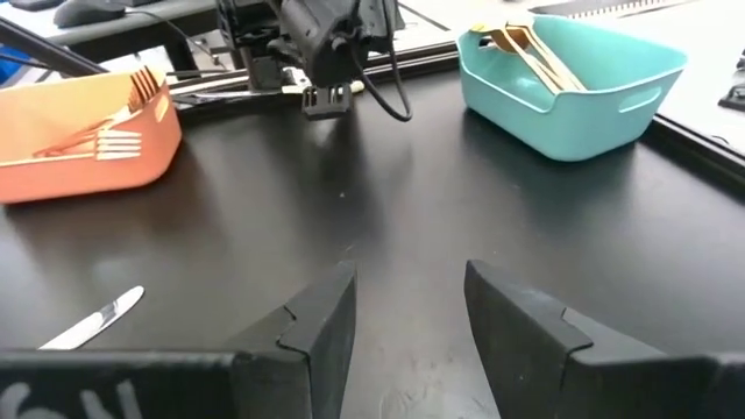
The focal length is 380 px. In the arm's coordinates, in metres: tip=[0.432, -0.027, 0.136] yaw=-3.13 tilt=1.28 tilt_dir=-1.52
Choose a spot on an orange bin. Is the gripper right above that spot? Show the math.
Orange bin: pixel (70, 163)
Where the gripper would land: below the picture
Error right in the picture: about -0.313 m
Error up in the picture: about 0.232 m
Picture right, in the arm's axes = (cos(yaw), sin(yaw)) = (cos(-3.13), sin(-3.13)) = (-1.000, -0.012)
Picture up, in the arm's axes = (-sin(yaw), cos(yaw)) = (0.012, -1.000)
Move = error right * picture right + error up * picture up = -0.313 * (-1.000, -0.012) + 0.232 * (0.012, -1.000) = (0.316, -0.228) m
New position = tip + move = (0.432, -0.027) + (0.316, -0.228) = (0.748, -0.255) m
Length of the move = sqrt(0.316^2 + (-0.228)^2) = 0.390 m
Lined up (within 0.02 m)? 0.390 >= 0.02, so no
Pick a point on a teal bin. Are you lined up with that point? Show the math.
Teal bin: pixel (559, 111)
Where the gripper would land: below the picture
Error right in the picture: about 0.140 m
Error up in the picture: about 0.237 m
Picture right, in the arm's axes = (cos(yaw), sin(yaw)) = (cos(-3.13), sin(-3.13)) = (-1.000, -0.012)
Picture up, in the arm's axes = (-sin(yaw), cos(yaw)) = (0.012, -1.000)
Move = error right * picture right + error up * picture up = 0.140 * (-1.000, -0.012) + 0.237 * (0.012, -1.000) = (-0.137, -0.239) m
New position = tip + move = (0.432, -0.027) + (-0.137, -0.239) = (0.295, -0.266) m
Length of the move = sqrt((-0.137)^2 + (-0.239)^2) = 0.275 m
Lined up (within 0.02 m)? 0.275 >= 0.02, so no
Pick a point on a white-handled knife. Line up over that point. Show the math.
White-handled knife: pixel (94, 320)
Where the gripper would land: below the picture
Error right in the picture: about -0.236 m
Error up in the picture: about 0.094 m
Picture right, in the arm's axes = (cos(yaw), sin(yaw)) = (cos(-3.13), sin(-3.13)) = (-1.000, -0.012)
Picture up, in the arm's axes = (-sin(yaw), cos(yaw)) = (0.012, -1.000)
Move = error right * picture right + error up * picture up = -0.236 * (-1.000, -0.012) + 0.094 * (0.012, -1.000) = (0.237, -0.091) m
New position = tip + move = (0.432, -0.027) + (0.237, -0.091) = (0.669, -0.118) m
Length of the move = sqrt(0.237^2 + (-0.091)^2) = 0.254 m
Lined up before the move (within 0.02 m)? 0.254 >= 0.02, so no
